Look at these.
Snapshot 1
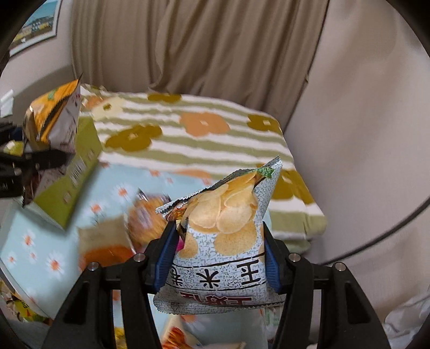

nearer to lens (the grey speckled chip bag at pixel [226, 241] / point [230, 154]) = grey speckled chip bag at pixel [226, 241]
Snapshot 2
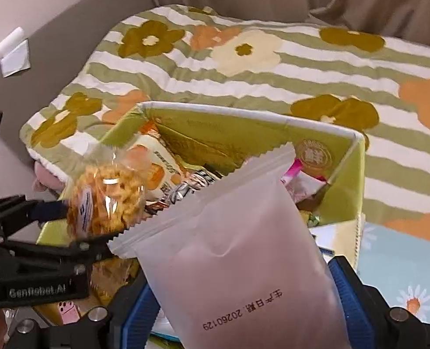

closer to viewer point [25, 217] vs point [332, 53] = point [25, 217]
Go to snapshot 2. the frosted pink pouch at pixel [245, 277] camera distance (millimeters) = 85
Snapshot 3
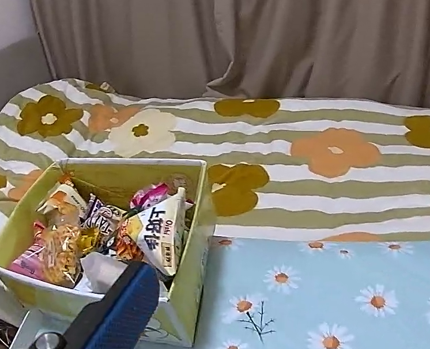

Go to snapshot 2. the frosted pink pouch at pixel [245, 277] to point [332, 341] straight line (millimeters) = 40
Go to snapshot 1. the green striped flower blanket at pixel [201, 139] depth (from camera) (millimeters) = 814
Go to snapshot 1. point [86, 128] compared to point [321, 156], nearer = point [86, 128]
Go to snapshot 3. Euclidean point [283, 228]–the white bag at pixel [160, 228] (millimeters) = 498
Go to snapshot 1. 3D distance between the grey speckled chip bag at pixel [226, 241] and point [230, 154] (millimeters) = 702
